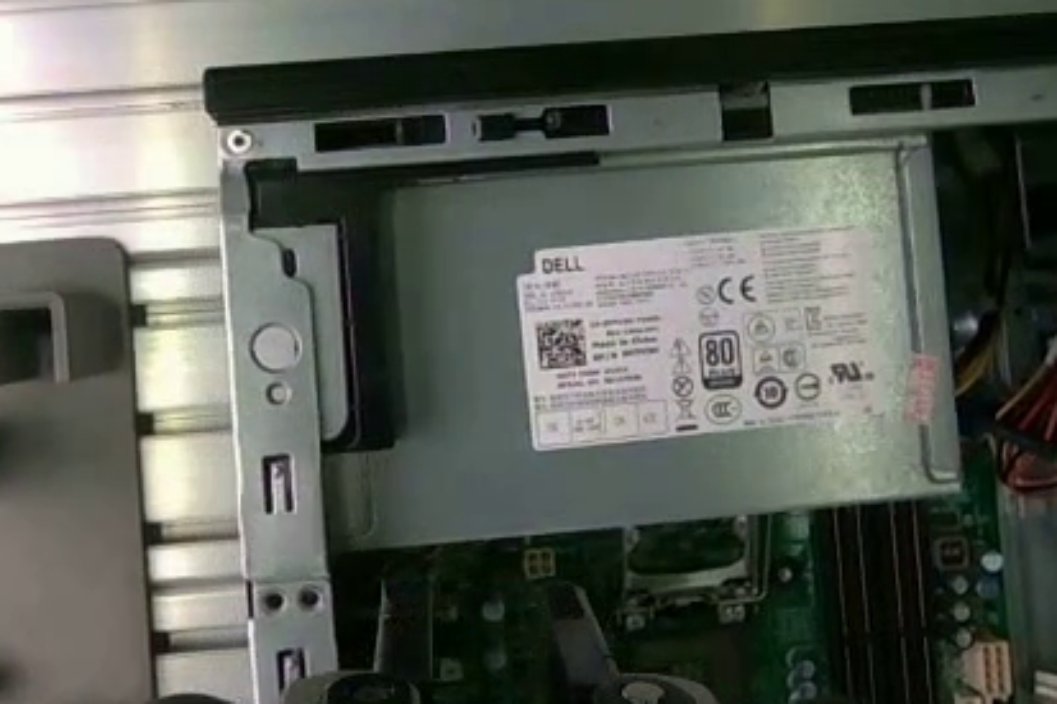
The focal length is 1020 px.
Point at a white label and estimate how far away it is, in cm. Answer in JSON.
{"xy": [682, 336], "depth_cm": 21.7}
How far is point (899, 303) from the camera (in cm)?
21.9
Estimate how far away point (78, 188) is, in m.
0.372
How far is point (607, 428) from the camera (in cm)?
21.6
